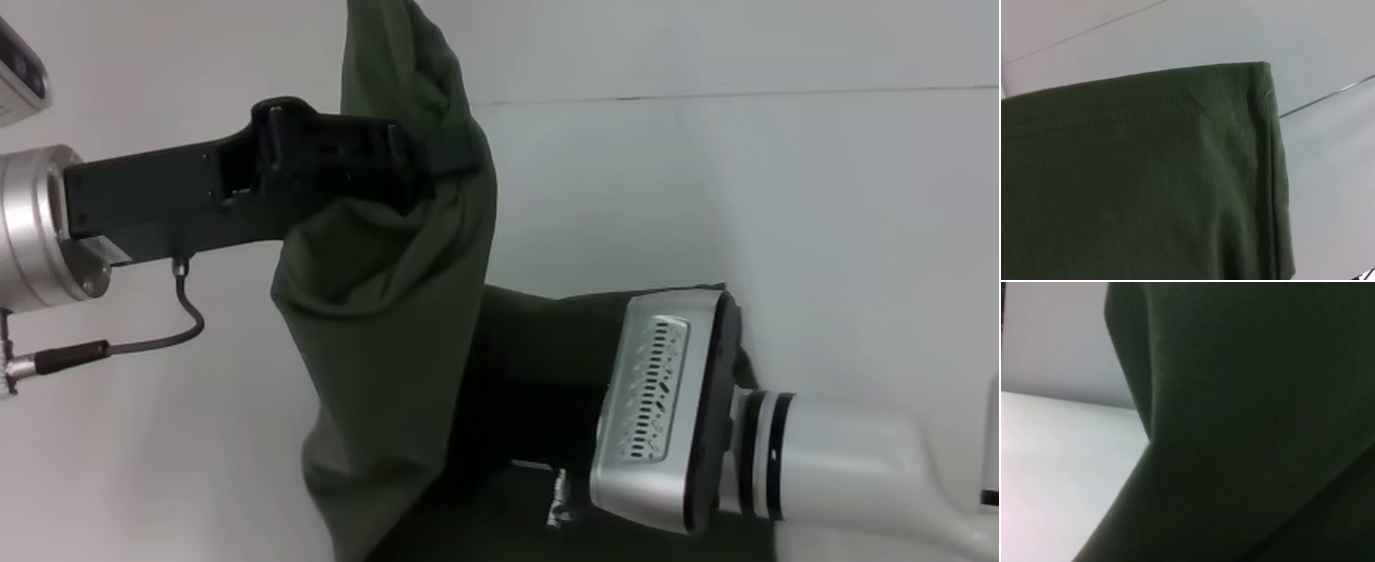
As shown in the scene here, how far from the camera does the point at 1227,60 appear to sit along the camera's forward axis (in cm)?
82.3

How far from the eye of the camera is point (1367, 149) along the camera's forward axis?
0.77 meters

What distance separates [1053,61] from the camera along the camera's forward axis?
827mm

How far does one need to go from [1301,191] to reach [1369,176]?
14.3 cm

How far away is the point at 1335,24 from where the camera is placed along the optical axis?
0.82 metres

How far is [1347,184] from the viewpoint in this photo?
75.8 centimetres

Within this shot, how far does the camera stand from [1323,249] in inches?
29.48

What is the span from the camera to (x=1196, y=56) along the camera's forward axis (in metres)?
0.83

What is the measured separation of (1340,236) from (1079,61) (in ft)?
2.26

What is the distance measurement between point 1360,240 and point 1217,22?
0.57 m

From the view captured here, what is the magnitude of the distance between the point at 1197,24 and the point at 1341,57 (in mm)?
336

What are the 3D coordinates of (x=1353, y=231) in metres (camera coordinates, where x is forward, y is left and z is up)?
(0.744, -0.349, -0.185)

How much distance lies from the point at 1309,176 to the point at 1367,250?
189 millimetres

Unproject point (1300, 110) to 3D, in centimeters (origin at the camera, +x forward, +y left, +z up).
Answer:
(78.5, -25.4, 7.1)

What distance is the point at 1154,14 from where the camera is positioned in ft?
2.77

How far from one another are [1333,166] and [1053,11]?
725 millimetres

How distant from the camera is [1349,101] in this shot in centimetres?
77.8

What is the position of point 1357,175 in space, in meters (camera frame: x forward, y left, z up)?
(0.758, -0.366, -0.071)
